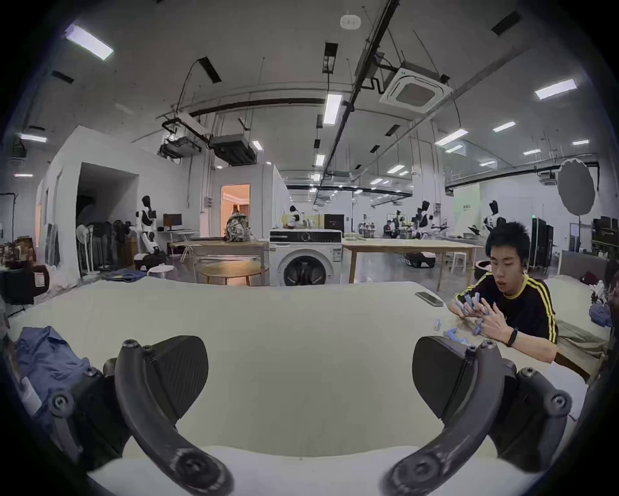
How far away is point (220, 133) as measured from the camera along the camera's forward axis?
5280 millimetres

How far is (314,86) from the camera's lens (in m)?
3.263

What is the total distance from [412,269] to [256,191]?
5.492 metres

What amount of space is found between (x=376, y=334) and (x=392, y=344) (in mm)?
67

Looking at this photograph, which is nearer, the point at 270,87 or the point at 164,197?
the point at 270,87

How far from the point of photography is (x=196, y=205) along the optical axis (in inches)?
210.41

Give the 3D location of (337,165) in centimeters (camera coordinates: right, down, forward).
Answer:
(139.6, -406.2, 841.6)

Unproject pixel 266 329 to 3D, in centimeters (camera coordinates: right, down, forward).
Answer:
(-13.6, 26.0, 53.9)

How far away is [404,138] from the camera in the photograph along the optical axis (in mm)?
5355

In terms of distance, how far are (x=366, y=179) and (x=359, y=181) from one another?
1.153ft

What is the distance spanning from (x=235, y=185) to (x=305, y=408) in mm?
7039

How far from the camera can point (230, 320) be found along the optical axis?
57.5cm

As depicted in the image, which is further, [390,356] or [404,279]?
[404,279]

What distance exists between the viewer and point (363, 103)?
4816 millimetres

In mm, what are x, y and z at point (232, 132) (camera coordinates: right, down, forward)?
(-3272, -4901, 6376)

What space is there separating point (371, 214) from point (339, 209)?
147.5cm

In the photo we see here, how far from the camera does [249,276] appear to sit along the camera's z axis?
1643 millimetres

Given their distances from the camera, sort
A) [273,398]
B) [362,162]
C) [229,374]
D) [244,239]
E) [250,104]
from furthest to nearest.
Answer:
1. [362,162]
2. [250,104]
3. [244,239]
4. [229,374]
5. [273,398]

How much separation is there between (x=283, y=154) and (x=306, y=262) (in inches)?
313.79

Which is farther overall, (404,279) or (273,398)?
(404,279)

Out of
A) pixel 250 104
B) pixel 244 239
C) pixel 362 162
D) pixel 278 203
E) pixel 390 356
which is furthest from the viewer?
pixel 362 162

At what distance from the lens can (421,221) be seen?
3.718 m

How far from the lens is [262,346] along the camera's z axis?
1.480 ft
